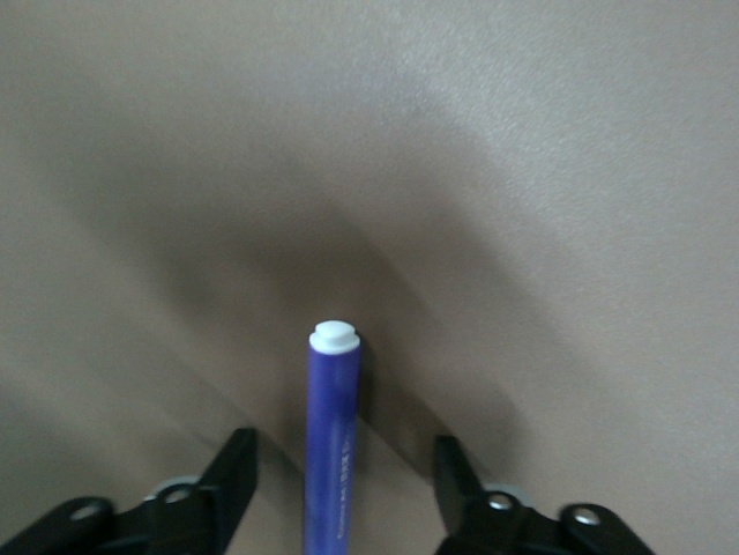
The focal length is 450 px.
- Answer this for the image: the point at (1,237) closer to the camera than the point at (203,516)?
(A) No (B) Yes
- (A) No
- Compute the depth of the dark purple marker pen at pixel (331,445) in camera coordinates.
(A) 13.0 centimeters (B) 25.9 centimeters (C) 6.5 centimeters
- (A) 13.0 centimeters
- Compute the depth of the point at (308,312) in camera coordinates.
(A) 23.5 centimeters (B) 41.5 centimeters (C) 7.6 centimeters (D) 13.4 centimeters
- (D) 13.4 centimeters
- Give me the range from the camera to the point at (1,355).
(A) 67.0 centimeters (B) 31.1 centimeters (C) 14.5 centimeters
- (C) 14.5 centimeters
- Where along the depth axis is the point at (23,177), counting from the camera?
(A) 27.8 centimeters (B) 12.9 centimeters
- (B) 12.9 centimeters
